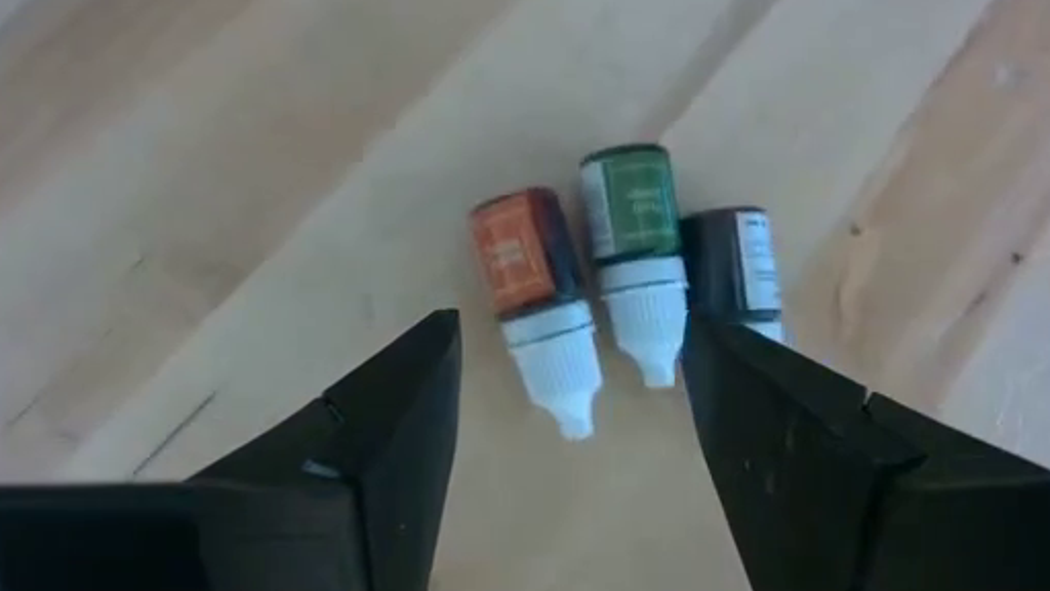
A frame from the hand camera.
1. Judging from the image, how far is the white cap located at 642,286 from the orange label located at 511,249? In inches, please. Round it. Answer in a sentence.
The white cap located at 642,286 and the orange label located at 511,249 sit about 1 inch from each other.
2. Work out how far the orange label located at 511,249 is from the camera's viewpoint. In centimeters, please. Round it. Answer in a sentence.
Along the camera's viewing axis, the orange label located at 511,249 is 13 centimeters out.
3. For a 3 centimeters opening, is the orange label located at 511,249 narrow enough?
Yes
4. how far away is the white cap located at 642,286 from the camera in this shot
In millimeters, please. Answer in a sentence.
The distance from the camera to the white cap located at 642,286 is 129 millimeters.
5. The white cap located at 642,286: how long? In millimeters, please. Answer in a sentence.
Taking its longest dimension, the white cap located at 642,286 measures about 25 millimeters.
